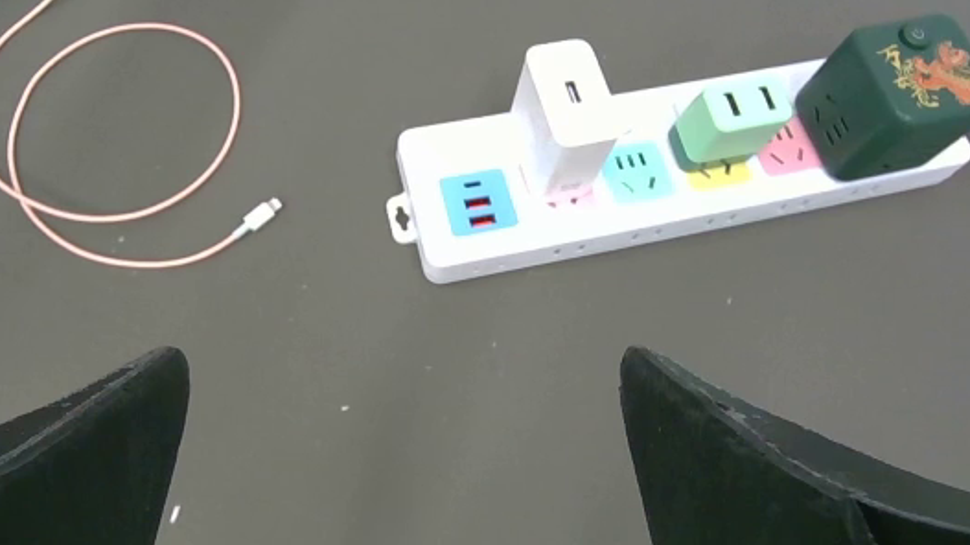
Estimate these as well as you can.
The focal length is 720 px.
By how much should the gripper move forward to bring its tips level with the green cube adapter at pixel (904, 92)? Roughly 7.3 inches.
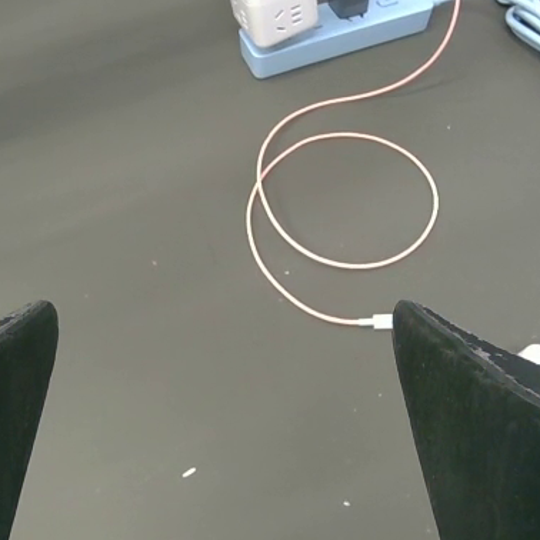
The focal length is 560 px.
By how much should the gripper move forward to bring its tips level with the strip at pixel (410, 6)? Roughly 15.4 inches.
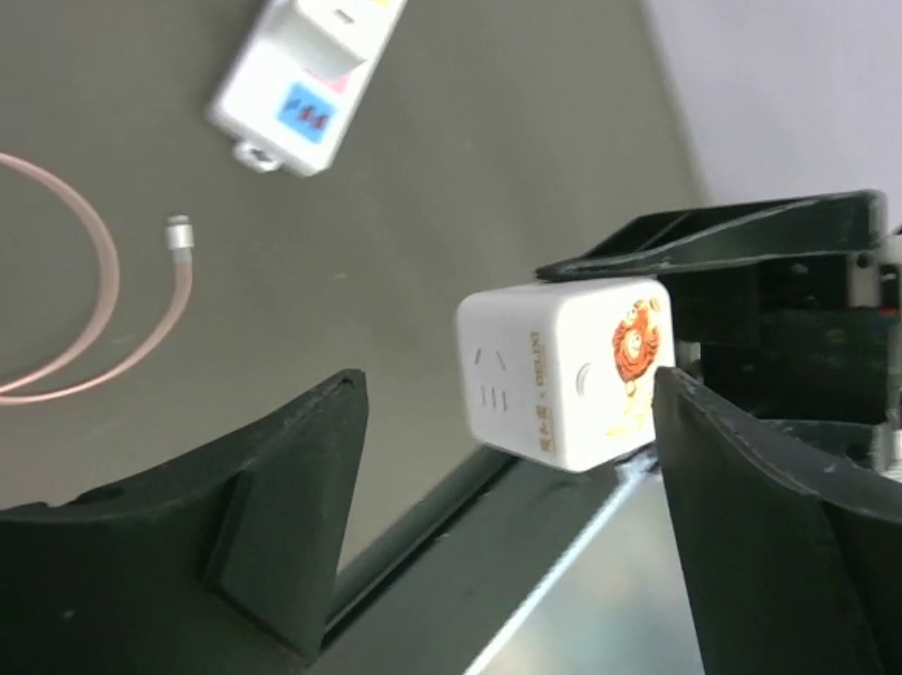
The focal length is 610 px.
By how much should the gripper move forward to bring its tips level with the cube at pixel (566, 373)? Roughly 0.8 inches.
